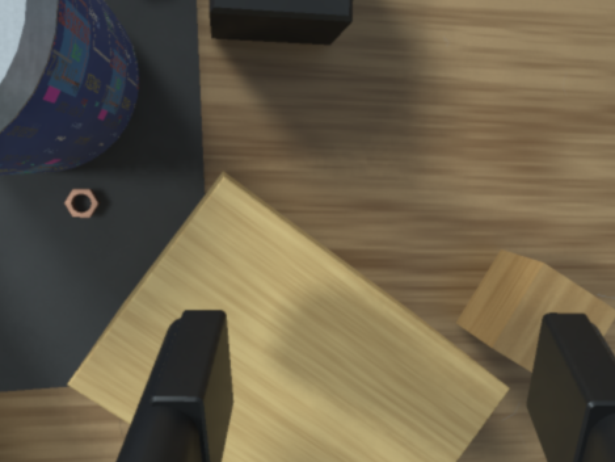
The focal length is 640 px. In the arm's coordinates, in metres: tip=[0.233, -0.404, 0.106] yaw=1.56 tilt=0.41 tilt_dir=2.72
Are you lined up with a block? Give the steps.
Block: at (303, 370)
Where the gripper would land: (350, 321)
Error right in the image ≈ -0.012 m
Error up in the image ≈ -0.012 m
Image right, in the arm's axes = (cos(yaw), sin(yaw)) = (cos(1.56), sin(1.56)) = (0.011, 1.000)
Image up, in the arm's axes = (-sin(yaw), cos(yaw)) = (-1.000, 0.011)
Move = error right × image right + error up × image up = -0.012 × (0.011, 1.000) + (-0.012) × (-1.000, 0.011) = (0.012, -0.012) m
Goal = tip + move = (0.233, -0.404) + (0.012, -0.012) = (0.245, -0.416) m
Distance to move = √(0.012² + (-0.012)²) = 0.017 m
Lined up (within 0.02 m)? 0.017 < 0.02, so yes
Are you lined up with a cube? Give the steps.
Cube: at (523, 303)
Where the gripper would land: (350, 321)
Error right in the image ≈ 0.072 m
Error up in the image ≈ -0.009 m, ignoring height (the point only appears above the landing spot because of the viewpoint)
Image right, in the arm's axes = (cos(yaw), sin(yaw)) = (cos(1.56), sin(1.56)) = (0.011, 1.000)
Image up, in the arm's axes = (-sin(yaw), cos(yaw)) = (-1.000, 0.011)
Move = error right × image right + error up × image up = 0.072 × (0.011, 1.000) + (-0.009) × (-1.000, 0.011) = (0.010, 0.072) m
Goal = tip + move = (0.233, -0.404) + (0.010, 0.072) = (0.243, -0.332) m
Distance to move = √(0.010² + 0.072²) = 0.073 m
Lined up (within 0.02 m)? 0.073 ≥ 0.02, so no
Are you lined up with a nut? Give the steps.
Nut: at (72, 206)
Where the gripper would land: (350, 321)
Error right in the image ≈ -0.084 m
Error up in the image ≈ 0.023 m
Image right, in the arm's axes = (cos(yaw), sin(yaw)) = (cos(1.56), sin(1.56)) = (0.011, 1.000)
Image up, in the arm's axes = (-sin(yaw), cos(yaw)) = (-1.000, 0.011)
Move = error right × image right + error up × image up = -0.084 × (0.011, 1.000) + 0.023 × (-1.000, 0.011) = (-0.024, -0.084) m
Goal = tip + move = (0.233, -0.404) + (-0.024, -0.084) = (0.209, -0.488) m
Distance to move = √((-0.024)² + (-0.084)²) = 0.087 m
Lined up (within 0.02 m)? 0.087 ≥ 0.02, so no
